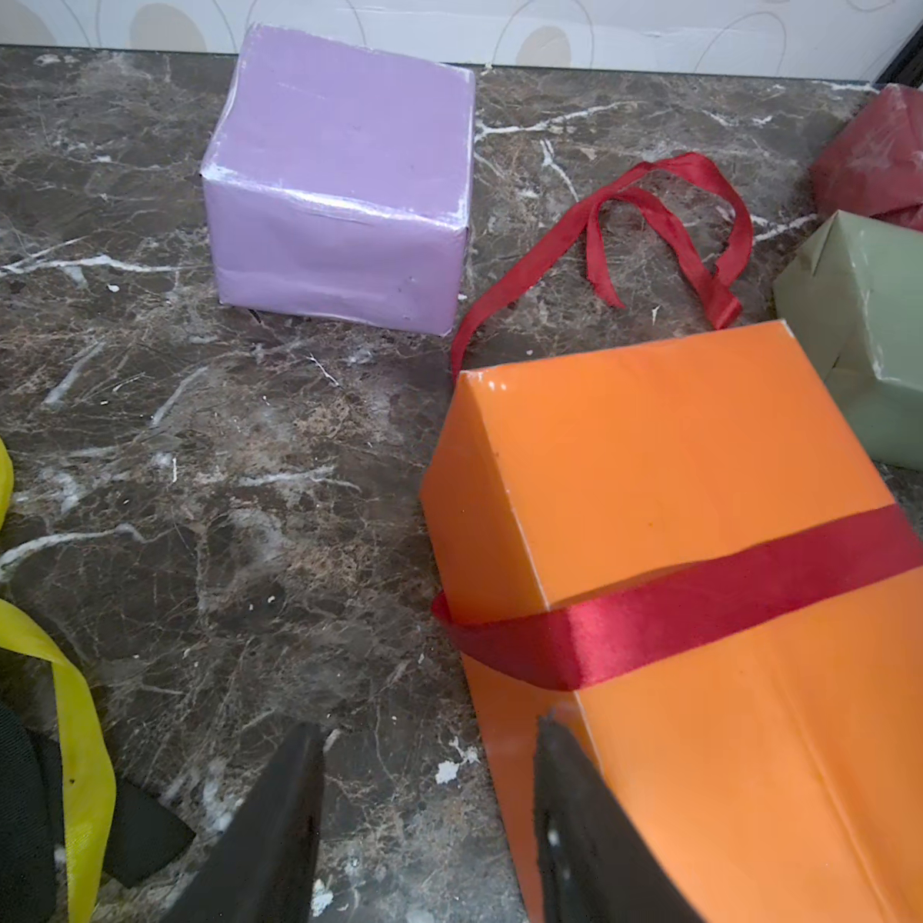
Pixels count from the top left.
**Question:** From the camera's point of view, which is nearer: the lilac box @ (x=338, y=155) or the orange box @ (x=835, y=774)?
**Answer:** the orange box

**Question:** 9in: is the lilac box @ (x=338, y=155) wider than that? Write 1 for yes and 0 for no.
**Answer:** 0

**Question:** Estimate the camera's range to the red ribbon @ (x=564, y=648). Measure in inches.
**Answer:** approximately 5.5in

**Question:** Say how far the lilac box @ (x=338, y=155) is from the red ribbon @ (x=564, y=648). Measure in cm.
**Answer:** approximately 23.9cm

